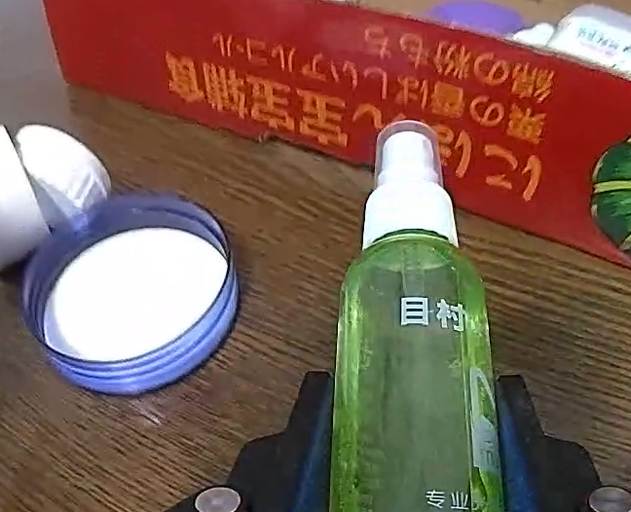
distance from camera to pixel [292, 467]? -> 8.8 cm
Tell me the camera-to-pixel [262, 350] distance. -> 16.8 cm
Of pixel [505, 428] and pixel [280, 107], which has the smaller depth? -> pixel [505, 428]
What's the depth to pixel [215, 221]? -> 18.2 cm
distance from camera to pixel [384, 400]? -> 10.1 cm
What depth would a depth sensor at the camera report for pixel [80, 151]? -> 18.5 cm
